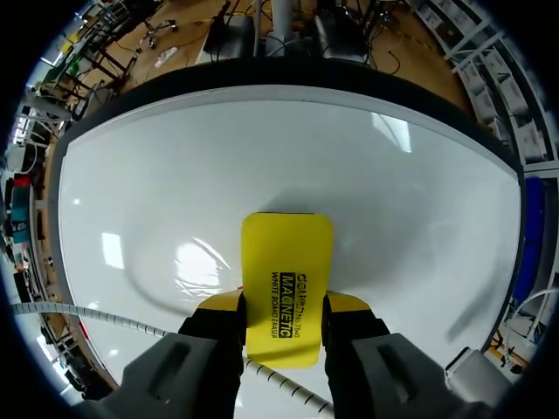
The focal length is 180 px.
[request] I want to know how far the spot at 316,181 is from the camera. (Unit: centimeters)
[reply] 12.5 centimeters
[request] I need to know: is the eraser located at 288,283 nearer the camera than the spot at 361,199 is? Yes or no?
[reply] Yes
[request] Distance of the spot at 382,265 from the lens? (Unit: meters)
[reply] 0.126 meters
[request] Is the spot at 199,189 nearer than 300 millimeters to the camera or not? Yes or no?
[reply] Yes
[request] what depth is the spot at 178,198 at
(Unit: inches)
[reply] 5.0 inches
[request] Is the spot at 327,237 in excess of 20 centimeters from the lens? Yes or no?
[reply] No
